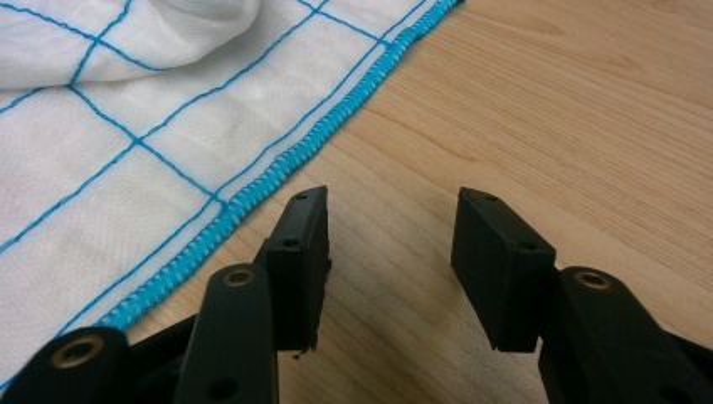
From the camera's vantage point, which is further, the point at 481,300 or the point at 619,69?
the point at 619,69

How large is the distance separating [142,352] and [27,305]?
6.3cm

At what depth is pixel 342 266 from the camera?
4.30 inches

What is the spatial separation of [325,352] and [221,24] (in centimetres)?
12.2

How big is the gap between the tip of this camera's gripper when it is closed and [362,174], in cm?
2.2

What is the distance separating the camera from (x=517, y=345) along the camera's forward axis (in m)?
0.073

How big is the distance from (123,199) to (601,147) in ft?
0.556

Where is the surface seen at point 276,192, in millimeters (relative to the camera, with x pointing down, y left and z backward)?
(-3, 26, -120)

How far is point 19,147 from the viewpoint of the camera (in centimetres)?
12.0

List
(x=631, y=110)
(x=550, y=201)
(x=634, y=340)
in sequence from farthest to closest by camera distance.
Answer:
(x=631, y=110), (x=550, y=201), (x=634, y=340)

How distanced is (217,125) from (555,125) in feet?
0.421

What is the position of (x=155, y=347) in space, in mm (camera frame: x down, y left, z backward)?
(25, 34, -62)

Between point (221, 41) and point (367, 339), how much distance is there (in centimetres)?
12.2

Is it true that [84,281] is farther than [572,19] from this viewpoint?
No

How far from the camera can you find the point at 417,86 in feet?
0.484

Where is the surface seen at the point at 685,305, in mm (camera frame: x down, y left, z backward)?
(32, -100, -111)

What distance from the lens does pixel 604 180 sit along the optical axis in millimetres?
131

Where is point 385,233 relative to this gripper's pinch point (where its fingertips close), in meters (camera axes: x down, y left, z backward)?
(0.003, -0.001, -0.003)

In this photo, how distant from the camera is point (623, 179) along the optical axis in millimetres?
132

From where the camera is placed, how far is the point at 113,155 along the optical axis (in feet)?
0.398

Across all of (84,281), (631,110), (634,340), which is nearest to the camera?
(634,340)

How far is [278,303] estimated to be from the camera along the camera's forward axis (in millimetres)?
70

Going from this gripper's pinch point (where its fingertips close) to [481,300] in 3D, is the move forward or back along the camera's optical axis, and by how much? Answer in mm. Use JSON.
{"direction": "back", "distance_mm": 32}

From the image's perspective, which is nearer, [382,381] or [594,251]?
[382,381]

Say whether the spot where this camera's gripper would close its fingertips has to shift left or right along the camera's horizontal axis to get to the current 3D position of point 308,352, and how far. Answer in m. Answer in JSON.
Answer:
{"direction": "left", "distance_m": 0.021}

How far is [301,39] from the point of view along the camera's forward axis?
0.155 metres

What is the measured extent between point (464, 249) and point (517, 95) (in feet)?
0.299
